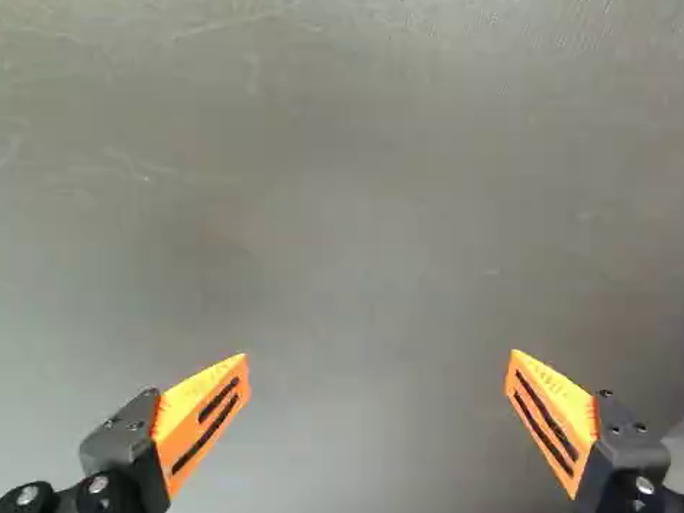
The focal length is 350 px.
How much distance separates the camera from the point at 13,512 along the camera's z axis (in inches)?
3.74

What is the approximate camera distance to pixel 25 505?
9.7 centimetres

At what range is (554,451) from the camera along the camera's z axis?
0.420 feet

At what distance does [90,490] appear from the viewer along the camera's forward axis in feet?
0.324
